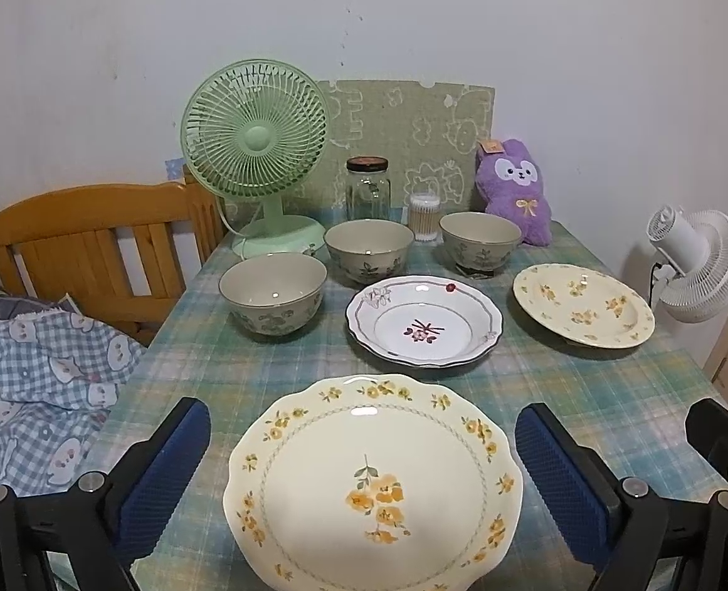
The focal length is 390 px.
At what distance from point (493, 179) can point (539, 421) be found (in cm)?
65.3

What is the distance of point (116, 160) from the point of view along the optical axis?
2.278ft

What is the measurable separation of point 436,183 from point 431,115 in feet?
0.475

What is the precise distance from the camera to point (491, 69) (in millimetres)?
633

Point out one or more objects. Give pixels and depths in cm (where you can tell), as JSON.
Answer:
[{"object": "green patterned board", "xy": [414, 137], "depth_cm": 71.1}, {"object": "green desk fan", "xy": [257, 150], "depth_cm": 48.2}, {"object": "plaid-clothed counter", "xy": [639, 407], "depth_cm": 32.2}, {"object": "wooden bed headboard", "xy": [88, 244], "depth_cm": 76.8}, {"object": "dark lid", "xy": [367, 165], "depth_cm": 61.0}, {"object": "white fan", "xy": [696, 266]}]

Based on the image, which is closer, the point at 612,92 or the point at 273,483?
the point at 273,483

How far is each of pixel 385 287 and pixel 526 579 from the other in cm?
36.6

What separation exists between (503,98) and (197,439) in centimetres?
78.7

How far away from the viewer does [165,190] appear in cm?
71.2

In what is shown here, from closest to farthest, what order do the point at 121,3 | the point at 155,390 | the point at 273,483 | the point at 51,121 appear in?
the point at 273,483 < the point at 155,390 < the point at 121,3 < the point at 51,121

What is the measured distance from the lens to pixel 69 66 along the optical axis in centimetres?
55.9

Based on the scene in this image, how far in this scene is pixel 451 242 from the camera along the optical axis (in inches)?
21.00

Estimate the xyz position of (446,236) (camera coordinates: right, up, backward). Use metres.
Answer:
(0.118, 0.084, -0.541)

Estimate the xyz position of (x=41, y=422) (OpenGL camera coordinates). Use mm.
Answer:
(-579, -231, -485)

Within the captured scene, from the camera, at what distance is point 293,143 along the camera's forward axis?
497 millimetres

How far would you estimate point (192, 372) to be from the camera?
39.0 cm

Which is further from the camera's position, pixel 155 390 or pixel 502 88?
pixel 502 88

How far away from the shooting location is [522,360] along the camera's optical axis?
0.403 m
